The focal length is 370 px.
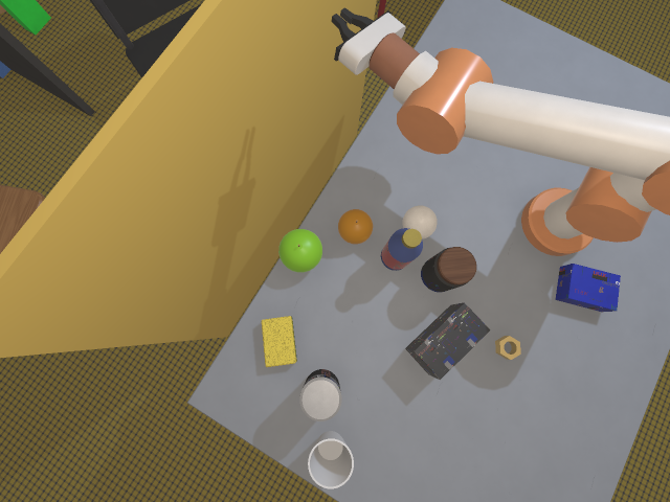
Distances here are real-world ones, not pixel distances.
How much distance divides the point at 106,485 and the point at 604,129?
77.70 inches

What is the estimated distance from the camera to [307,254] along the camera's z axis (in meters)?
0.671

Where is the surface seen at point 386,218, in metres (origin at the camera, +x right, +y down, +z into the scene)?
(0.107, -0.068, 0.764)

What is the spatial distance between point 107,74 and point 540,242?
213.2 cm

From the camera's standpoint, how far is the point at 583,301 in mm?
693

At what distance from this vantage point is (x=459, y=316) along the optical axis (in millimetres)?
649

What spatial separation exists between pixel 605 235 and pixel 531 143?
235mm

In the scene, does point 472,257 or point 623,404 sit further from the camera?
point 623,404

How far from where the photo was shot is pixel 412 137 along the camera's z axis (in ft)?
1.960

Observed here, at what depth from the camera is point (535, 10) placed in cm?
200.0

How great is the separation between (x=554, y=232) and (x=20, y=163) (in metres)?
2.239

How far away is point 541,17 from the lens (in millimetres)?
1993

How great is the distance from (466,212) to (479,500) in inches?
21.17

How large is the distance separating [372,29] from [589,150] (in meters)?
0.360

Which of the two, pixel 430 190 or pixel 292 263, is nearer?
pixel 292 263

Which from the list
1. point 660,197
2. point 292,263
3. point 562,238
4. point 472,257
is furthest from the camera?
point 562,238

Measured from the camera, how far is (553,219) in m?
0.704

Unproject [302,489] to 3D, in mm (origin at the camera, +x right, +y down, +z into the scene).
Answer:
(-135, 976, 1504)

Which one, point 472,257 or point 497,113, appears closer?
point 497,113

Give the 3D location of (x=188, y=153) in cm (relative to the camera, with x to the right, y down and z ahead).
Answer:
(-25.4, -17.1, 64.2)

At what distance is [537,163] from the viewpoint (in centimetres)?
79.5

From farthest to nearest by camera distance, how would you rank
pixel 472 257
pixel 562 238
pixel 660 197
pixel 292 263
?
1. pixel 562 238
2. pixel 292 263
3. pixel 472 257
4. pixel 660 197

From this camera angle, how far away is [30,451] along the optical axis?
1.516 metres
